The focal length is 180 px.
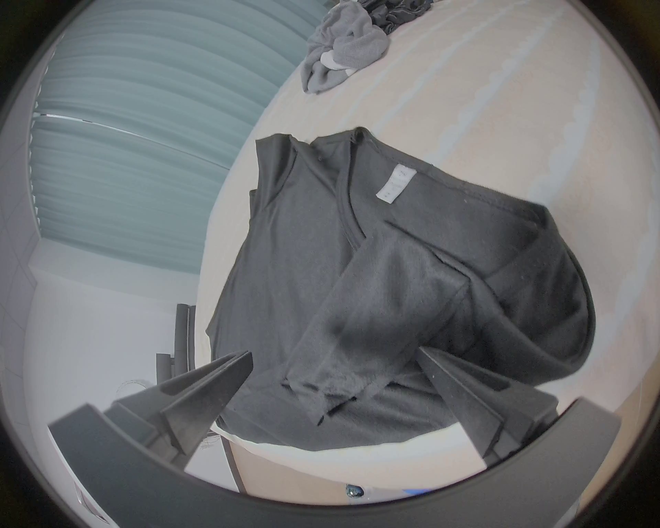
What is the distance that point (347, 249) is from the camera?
0.144 m

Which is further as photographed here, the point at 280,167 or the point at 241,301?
the point at 241,301

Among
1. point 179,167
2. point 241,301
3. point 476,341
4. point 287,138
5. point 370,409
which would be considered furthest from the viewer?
point 179,167

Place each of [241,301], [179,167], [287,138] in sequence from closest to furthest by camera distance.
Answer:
[287,138]
[241,301]
[179,167]

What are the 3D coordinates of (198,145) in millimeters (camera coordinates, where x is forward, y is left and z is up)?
(1057, 1058, 951)

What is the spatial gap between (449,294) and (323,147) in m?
0.208

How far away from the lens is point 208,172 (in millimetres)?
1268

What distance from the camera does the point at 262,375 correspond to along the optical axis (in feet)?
0.670

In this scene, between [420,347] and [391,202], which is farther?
[391,202]

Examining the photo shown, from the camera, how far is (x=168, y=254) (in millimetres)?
1748

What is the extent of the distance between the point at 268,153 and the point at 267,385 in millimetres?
335

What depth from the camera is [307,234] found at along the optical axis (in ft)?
0.615

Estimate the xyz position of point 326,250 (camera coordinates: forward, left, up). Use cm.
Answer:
(16.3, 0.3, 1.2)

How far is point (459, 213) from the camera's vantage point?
0.089 metres

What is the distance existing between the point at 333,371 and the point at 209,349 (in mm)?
557

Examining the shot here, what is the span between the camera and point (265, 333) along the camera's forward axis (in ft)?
0.707

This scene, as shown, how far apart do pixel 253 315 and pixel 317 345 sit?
0.158m

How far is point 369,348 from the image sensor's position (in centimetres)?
10.5

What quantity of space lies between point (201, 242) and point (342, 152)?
2265 millimetres

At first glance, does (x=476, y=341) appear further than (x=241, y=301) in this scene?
No

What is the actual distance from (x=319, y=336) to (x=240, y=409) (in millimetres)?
272

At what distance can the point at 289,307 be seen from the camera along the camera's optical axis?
0.616ft

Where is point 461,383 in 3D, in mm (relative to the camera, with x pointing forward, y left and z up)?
(50, -50, -45)
